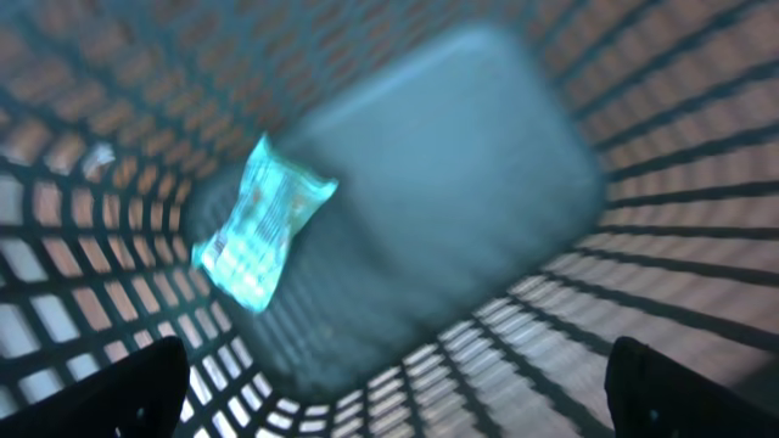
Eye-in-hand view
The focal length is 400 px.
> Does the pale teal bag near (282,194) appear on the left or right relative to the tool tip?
Left, as far as I can tell.
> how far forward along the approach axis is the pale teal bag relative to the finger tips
That'd be 23.7 centimeters.
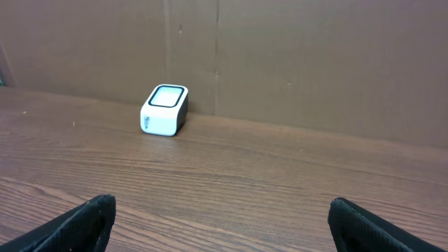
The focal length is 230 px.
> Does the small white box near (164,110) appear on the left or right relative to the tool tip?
Left, as far as I can tell.
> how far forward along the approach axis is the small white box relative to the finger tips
That'd be 41.2 centimeters.
